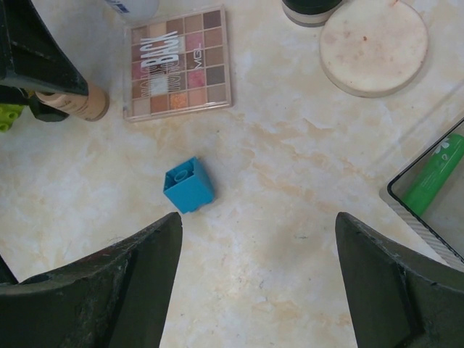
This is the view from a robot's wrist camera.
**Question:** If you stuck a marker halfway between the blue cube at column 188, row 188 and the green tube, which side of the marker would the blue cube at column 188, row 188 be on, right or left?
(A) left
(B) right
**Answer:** A

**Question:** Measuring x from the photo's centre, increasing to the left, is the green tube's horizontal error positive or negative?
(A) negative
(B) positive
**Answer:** A

